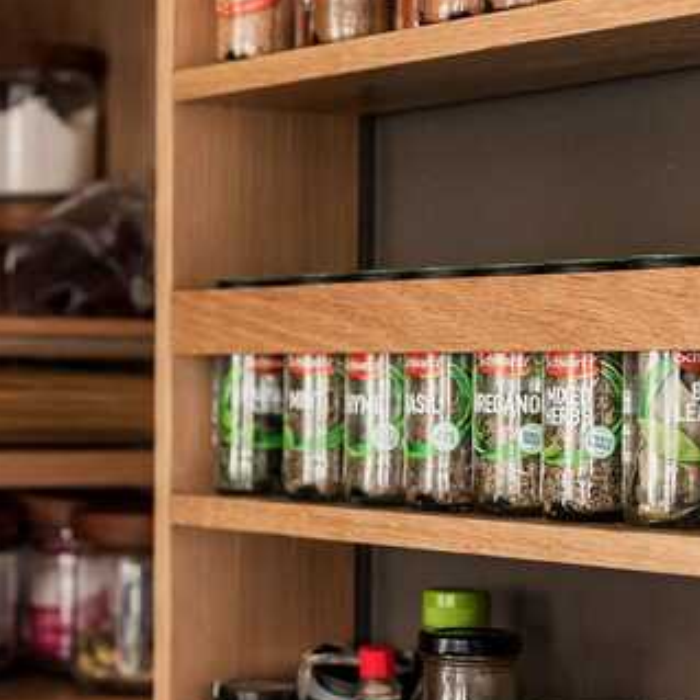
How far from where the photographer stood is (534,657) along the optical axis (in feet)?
5.28

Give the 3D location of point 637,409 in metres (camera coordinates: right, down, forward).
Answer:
(0.15, 0.03, 1.31)

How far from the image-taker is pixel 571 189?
159cm

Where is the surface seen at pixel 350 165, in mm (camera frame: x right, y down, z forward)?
(0, -130, 1767)

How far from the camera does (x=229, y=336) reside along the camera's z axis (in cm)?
159

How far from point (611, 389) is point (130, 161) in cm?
98

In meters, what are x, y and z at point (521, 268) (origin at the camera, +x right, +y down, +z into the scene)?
(0.09, -0.04, 1.37)

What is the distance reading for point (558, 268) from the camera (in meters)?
1.36

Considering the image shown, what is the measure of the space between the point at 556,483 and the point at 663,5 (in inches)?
10.5

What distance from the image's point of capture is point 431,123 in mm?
1718

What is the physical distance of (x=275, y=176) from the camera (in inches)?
67.6

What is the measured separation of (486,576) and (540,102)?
0.31 metres

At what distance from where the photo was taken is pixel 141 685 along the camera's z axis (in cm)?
198

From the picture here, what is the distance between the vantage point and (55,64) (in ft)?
6.94

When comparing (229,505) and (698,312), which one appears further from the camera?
(229,505)

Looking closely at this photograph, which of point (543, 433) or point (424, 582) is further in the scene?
point (424, 582)

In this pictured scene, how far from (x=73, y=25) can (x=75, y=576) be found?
57 centimetres

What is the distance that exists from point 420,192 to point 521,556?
1.51 feet

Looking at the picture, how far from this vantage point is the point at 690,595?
1.48m

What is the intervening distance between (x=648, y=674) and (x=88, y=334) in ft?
2.17

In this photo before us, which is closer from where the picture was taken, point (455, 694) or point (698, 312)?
point (698, 312)
